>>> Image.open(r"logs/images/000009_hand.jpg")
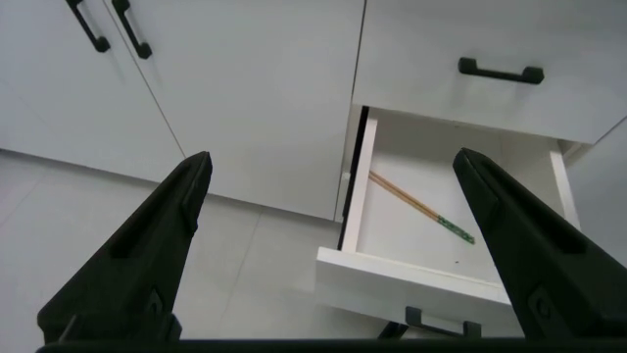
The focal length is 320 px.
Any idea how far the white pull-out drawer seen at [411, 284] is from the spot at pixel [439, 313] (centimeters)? 9.4
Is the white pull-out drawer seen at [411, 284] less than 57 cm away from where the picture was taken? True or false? true
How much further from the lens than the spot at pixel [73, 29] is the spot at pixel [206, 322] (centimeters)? 28.9
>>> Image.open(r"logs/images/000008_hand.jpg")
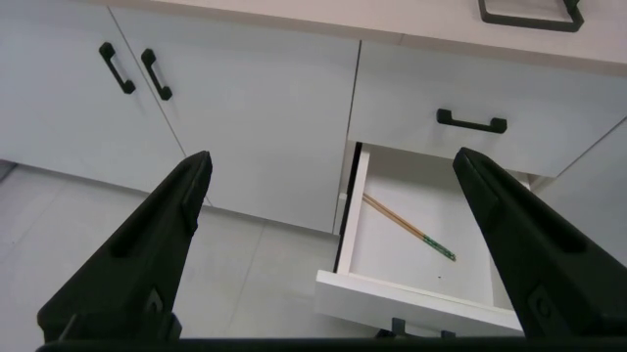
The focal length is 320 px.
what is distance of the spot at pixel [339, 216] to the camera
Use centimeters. 85.3
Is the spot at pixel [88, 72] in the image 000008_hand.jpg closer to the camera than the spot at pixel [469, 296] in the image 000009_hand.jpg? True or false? false
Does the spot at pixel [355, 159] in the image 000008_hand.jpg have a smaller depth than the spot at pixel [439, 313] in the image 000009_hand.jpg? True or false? false
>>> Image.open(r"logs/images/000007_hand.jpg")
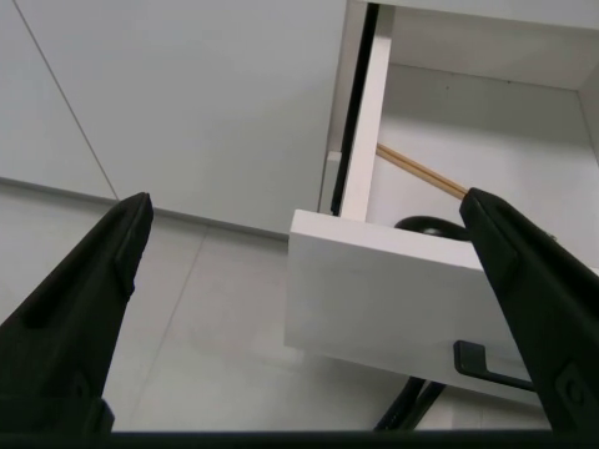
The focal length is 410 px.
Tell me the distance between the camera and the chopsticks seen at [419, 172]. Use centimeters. 50.0
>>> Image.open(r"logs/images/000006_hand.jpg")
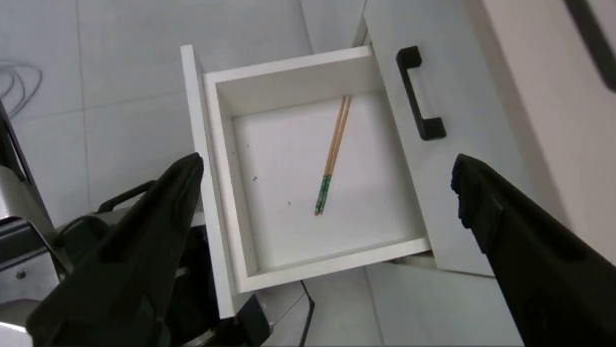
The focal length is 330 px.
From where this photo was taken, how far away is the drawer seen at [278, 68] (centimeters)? 51.5
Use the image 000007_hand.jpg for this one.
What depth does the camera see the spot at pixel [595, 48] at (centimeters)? 55.3
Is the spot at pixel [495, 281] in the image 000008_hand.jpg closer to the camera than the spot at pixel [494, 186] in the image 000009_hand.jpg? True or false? false
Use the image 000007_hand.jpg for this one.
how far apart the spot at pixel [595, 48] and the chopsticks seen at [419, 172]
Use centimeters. 30.6
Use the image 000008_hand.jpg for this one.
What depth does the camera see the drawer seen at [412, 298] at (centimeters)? 44.9
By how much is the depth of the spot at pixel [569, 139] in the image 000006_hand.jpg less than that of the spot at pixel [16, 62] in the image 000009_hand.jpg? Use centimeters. 47.7
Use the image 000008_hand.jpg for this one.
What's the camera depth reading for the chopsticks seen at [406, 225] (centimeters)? 70.6
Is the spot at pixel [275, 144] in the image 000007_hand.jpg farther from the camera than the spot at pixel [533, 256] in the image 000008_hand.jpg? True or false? true
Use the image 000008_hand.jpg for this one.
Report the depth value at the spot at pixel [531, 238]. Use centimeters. 8.6
